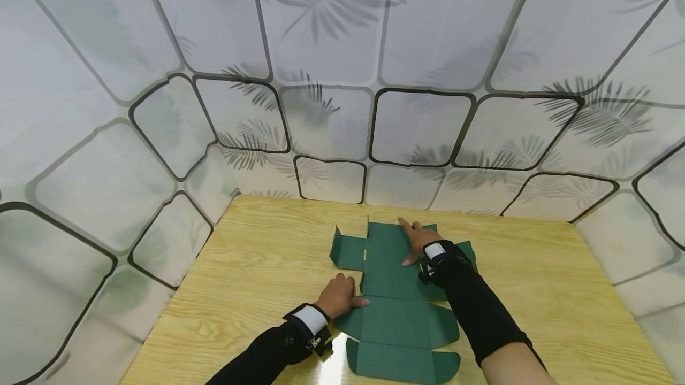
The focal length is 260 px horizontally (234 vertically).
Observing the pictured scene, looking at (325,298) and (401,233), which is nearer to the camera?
(325,298)

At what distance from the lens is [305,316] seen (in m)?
0.437

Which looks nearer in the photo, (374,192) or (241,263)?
(241,263)

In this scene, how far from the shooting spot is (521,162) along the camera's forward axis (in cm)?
58.9

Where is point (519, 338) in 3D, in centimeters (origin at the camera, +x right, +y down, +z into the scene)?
(23.8, 21.9, 34.5)

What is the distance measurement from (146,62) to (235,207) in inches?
17.03

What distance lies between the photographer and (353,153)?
61.6cm

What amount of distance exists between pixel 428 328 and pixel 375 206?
1.221ft

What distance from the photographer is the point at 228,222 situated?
71.7 centimetres

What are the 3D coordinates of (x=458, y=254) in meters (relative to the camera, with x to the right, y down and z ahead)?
(0.219, 0.130, 0.479)

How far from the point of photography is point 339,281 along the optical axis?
533 mm

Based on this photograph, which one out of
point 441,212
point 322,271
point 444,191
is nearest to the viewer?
point 322,271

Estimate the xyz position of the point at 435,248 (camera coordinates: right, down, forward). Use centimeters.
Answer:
(18.4, 12.4, 50.3)

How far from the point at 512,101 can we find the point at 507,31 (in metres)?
0.140

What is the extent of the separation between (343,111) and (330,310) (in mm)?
433

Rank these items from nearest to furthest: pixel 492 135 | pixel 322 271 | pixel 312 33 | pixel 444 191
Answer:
pixel 312 33 → pixel 492 135 → pixel 322 271 → pixel 444 191

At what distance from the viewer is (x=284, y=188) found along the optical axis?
764 millimetres

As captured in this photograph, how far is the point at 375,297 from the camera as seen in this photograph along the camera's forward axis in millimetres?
574

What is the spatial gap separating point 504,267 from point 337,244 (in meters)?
0.416

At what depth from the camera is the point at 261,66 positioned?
472 millimetres

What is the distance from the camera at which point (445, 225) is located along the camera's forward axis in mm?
726

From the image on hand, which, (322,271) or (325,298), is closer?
(325,298)

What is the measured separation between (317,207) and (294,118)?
1.018ft
